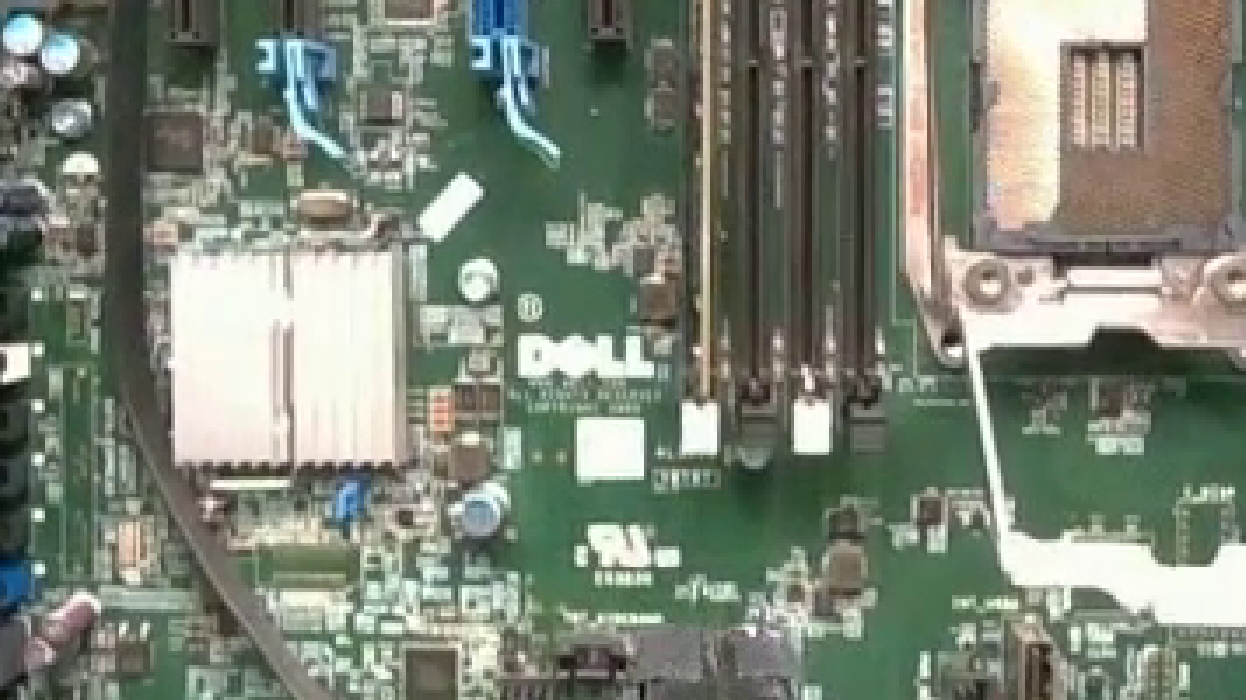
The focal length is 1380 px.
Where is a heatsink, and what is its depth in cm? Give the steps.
Pixel: (285, 334)
Edge pixels: (173, 357), (404, 357)
Size in the image = 404 - 173 = 231 px
Actual size ≈ 4.5 cm
Depth = focal length * actual size / size in the image = 1380 * 4.5 / 231 = 26.9 cm
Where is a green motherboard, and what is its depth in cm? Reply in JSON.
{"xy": [691, 134], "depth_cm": 27.0}
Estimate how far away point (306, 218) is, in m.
0.275
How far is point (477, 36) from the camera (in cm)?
26.6
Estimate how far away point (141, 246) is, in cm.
27.6
